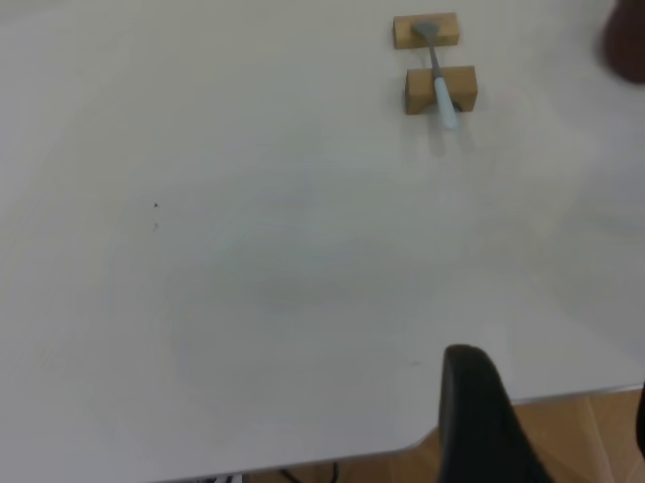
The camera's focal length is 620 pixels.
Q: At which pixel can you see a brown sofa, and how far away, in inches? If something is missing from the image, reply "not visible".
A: not visible
Q: Depth to pixel <476, 329>, please. Report lengths in inches.
A: It's roughly 19.4 inches from the lens.
Q: How far is pixel <12, 132> from where the picture was taken (inches)?
A: 23.7 inches from the camera.
